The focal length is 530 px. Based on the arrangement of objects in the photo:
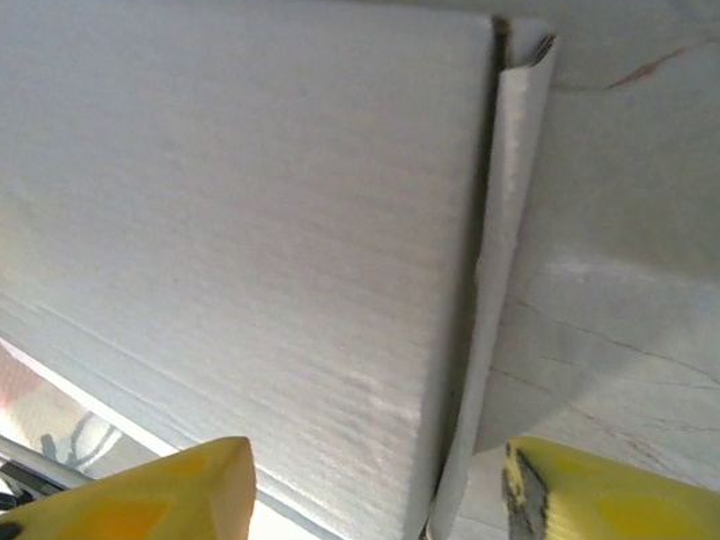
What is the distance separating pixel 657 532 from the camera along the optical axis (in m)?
0.067

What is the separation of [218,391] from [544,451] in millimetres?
84

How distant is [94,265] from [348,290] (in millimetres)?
80

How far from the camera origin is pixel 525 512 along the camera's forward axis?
0.081 meters

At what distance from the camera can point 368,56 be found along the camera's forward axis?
7.9cm

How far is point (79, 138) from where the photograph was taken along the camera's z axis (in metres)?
0.122

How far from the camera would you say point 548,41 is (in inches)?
3.71

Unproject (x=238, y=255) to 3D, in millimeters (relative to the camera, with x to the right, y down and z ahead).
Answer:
(-25, -3, 110)

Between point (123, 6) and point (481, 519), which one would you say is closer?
point (123, 6)

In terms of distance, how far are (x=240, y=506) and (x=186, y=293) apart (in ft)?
0.183

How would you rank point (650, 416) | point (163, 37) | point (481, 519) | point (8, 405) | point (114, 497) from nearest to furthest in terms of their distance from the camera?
point (114, 497) → point (163, 37) → point (650, 416) → point (481, 519) → point (8, 405)

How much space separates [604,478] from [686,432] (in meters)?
0.067

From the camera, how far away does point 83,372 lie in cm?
17.3

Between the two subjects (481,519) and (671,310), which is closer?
(671,310)

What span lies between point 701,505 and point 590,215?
2.34 inches

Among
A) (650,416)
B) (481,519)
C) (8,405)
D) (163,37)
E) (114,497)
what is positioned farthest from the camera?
(8,405)

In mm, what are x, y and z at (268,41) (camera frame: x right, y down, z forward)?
(-15, -38, 88)

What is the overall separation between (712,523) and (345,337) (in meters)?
0.065

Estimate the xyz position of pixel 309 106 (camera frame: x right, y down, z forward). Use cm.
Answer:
(-0.8, -2.7, 8.8)

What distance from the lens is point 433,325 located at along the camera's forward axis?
0.095m

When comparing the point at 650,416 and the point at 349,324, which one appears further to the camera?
the point at 650,416

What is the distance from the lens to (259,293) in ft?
0.370

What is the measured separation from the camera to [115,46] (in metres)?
0.105
